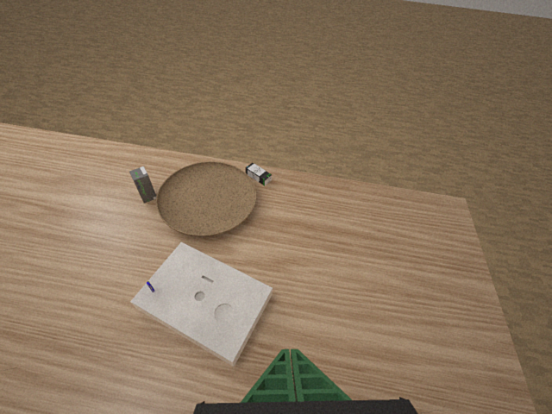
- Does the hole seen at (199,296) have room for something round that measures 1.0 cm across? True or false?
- true
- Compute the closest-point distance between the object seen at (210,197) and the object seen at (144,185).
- 0.6 cm
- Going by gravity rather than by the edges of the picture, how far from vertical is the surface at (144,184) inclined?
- 0 degrees
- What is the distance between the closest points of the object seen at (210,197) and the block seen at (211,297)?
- 2.1 cm
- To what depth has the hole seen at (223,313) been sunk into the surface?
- 0.4 cm
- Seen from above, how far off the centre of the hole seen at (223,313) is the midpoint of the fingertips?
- 12.0 cm
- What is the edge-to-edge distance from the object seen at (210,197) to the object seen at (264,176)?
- 1.1 cm
